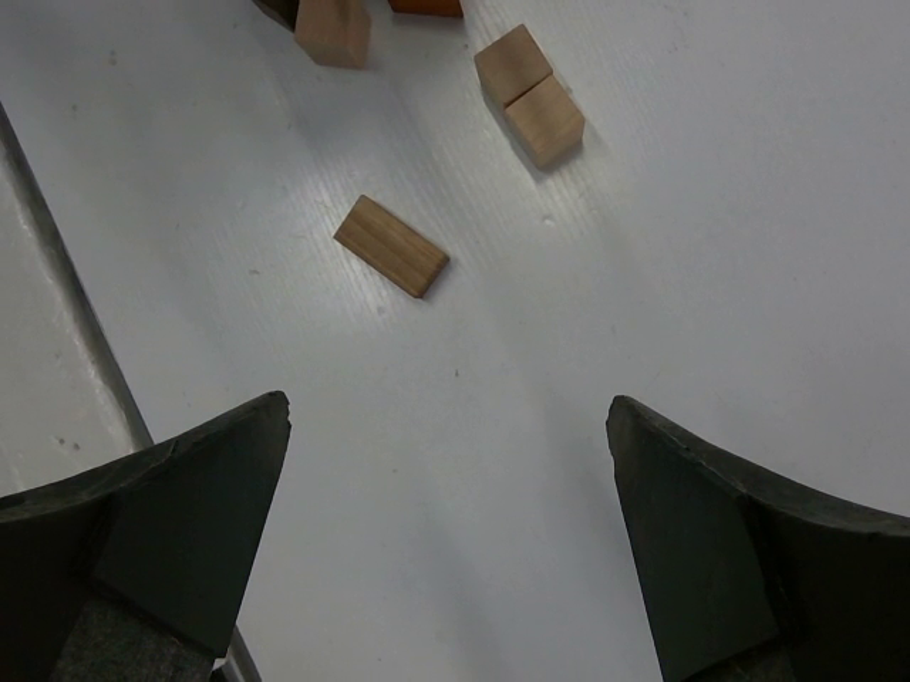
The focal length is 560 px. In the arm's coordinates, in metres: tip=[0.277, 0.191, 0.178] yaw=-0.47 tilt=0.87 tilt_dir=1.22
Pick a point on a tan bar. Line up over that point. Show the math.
Tan bar: pixel (391, 245)
Where the gripper would land: (503, 367)
Gap right in the image ≈ -0.060 m
Gap up in the image ≈ 0.067 m
Image right, in the arm's axes = (cos(yaw), sin(yaw)) = (cos(-0.47), sin(-0.47)) = (0.892, -0.453)
Image up, in the arm's axes = (-sin(yaw), cos(yaw)) = (0.453, 0.892)
Move = gap right · image right + gap up · image up = -0.060 · (0.892, -0.453) + 0.067 · (0.453, 0.892) = (-0.023, 0.087) m
Target = tip + move = (0.277, 0.191) + (-0.023, 0.087) = (0.254, 0.278) m
Length of the move = √((-0.023)² + 0.087²) = 0.090 m
Lined up to begin with (within 0.02 m)? 0.090 ≥ 0.02, so no
